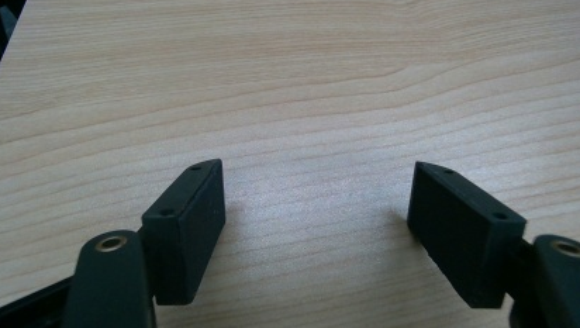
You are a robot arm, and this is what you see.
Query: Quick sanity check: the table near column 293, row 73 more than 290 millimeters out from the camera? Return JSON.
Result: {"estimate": false}
